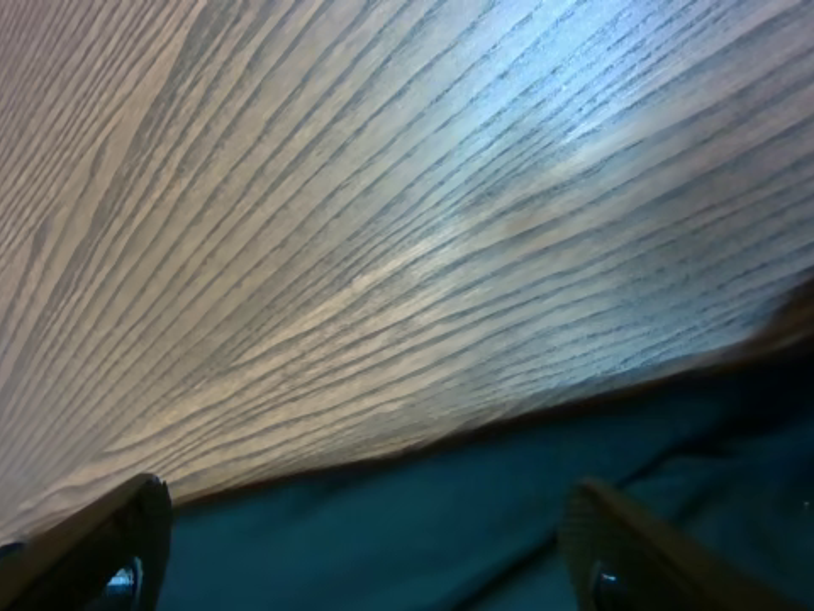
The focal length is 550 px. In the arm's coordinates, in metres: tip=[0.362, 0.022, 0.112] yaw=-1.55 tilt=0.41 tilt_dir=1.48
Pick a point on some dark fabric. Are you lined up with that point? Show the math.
Dark fabric: at (760, 450)
Spot straight below the gripper: (501, 285)
Gap right in the image ≈ 0.088 m
Gap up in the image ≈ -0.041 m
Image right, in the arm's axes = (cos(yaw), sin(yaw)) = (cos(-1.55), sin(-1.55)) = (0.021, -1.000)
Image up, in the arm's axes = (-sin(yaw), cos(yaw)) = (1.000, 0.021)
Move = gap right * image right + gap up * image up = 0.088 * (0.021, -1.000) + (-0.041) * (1.000, 0.021) = (-0.039, -0.089) m
New position = tip + move = (0.362, 0.022) + (-0.039, -0.089) = (0.323, -0.067) m
Length of the move = sqrt((-0.039)^2 + (-0.089)^2) = 0.097 m
Lined up (within 0.02 m)? 0.097 >= 0.02, so no
